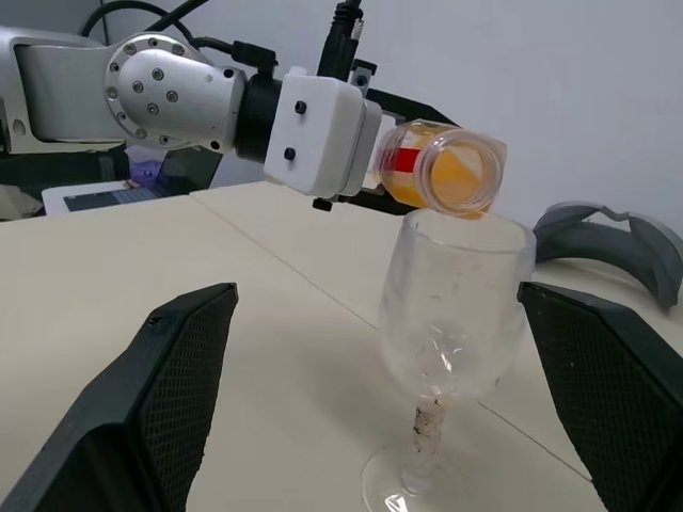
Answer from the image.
Prompt: Pixel (330, 466) and pixel (209, 145): distance, in cm? Tell me briefly.
Response: approx 20.9 centimeters

Prompt: the depth at pixel (97, 192), in cm? Tell me briefly.
Response: Depth: 99.9 centimeters.

Prompt: Note to self: check how much farther pixel (559, 225) is from the camera than pixel (179, 93). Report lengths in cm. Tell me briefly.
Response: About 29.8 centimeters.

